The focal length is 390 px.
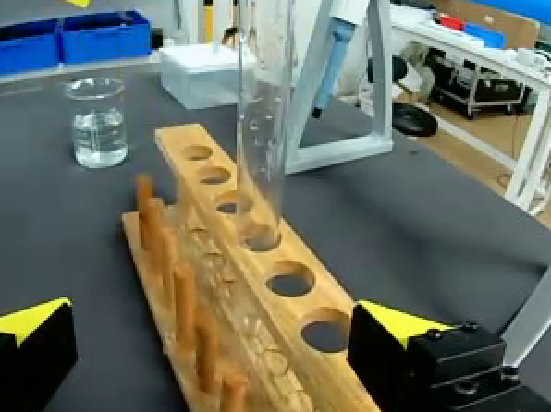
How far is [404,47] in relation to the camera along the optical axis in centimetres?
303.2

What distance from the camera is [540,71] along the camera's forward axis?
1.359 meters

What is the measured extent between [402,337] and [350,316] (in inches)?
2.13

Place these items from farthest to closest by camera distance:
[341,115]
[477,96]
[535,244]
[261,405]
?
[477,96] > [341,115] > [535,244] > [261,405]

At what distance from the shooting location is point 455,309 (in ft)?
0.870

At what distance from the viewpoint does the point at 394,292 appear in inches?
10.93

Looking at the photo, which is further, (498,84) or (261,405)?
(498,84)

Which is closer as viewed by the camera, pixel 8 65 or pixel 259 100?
pixel 259 100

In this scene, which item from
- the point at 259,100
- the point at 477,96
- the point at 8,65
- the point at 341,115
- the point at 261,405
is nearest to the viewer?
the point at 259,100

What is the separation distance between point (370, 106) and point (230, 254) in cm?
231.7

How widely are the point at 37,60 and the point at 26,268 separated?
1.551 meters

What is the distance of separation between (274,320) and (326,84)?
9.39 inches

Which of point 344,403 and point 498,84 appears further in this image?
point 498,84

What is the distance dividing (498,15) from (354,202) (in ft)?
10.090

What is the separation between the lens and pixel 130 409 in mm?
182

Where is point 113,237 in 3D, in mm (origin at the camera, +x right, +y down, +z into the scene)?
(-130, 27, 296)

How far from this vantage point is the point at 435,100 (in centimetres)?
319.2

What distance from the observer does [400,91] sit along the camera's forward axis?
223.0cm

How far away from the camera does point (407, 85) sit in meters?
2.597

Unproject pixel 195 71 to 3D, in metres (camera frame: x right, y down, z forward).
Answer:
(-0.107, -0.183, 0.500)

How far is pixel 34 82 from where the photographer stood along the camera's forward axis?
1711 millimetres

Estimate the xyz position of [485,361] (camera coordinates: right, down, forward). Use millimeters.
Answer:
(51, 38, 79)

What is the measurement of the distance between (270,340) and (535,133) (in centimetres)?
176.8
